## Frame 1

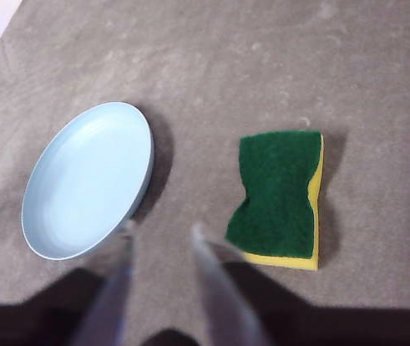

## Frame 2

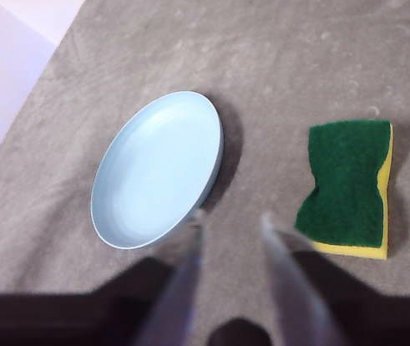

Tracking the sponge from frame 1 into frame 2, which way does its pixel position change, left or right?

right

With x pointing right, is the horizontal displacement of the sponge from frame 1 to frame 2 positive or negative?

positive

